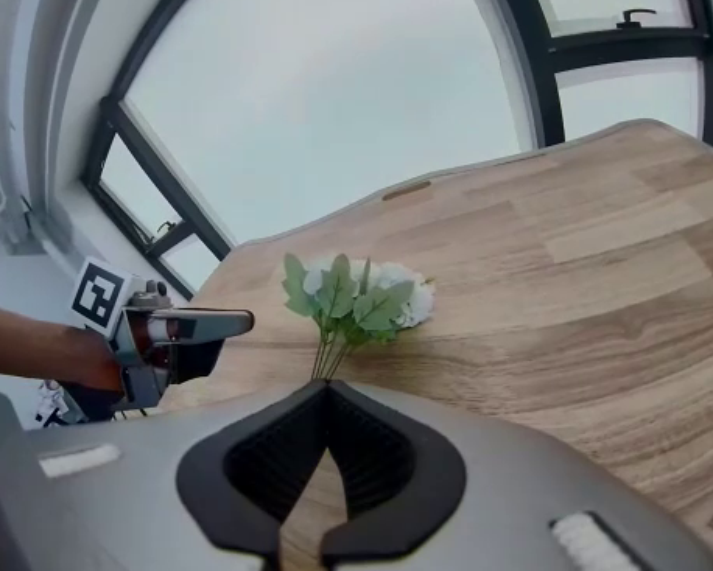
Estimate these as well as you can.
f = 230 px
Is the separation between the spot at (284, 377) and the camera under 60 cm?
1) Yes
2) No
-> 1
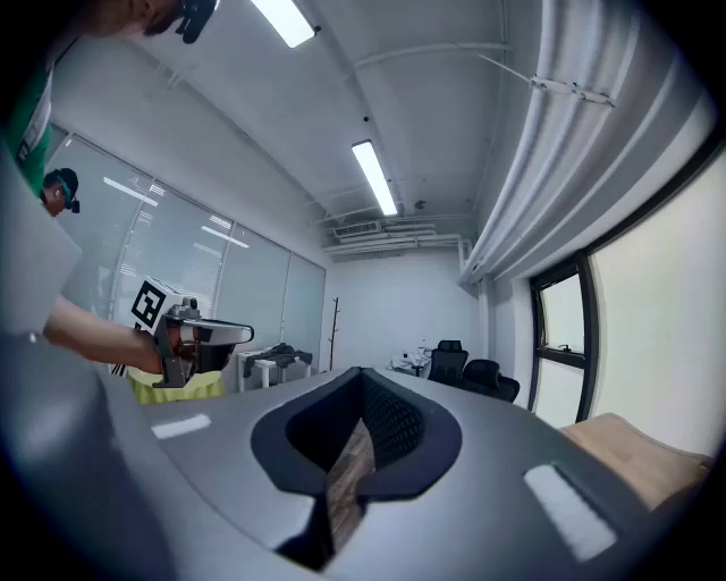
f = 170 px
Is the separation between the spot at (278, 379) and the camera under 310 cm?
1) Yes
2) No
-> 1
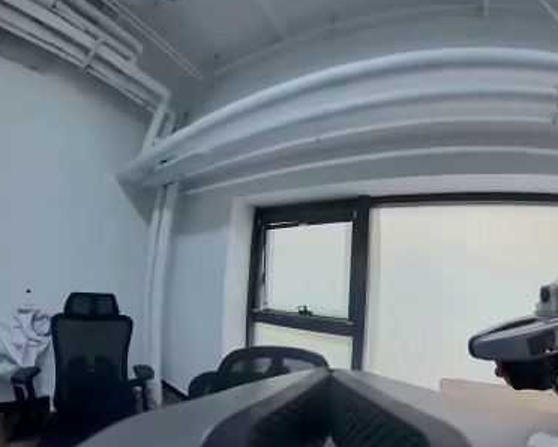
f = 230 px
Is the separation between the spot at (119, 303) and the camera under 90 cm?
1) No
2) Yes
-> 1
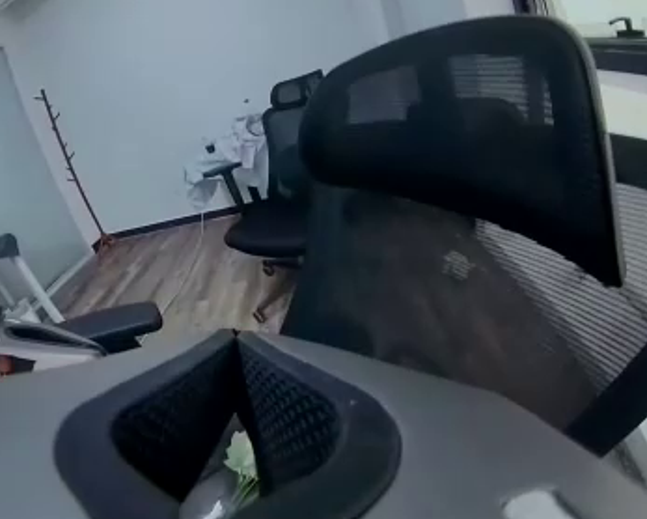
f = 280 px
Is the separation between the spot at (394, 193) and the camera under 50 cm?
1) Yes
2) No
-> 1
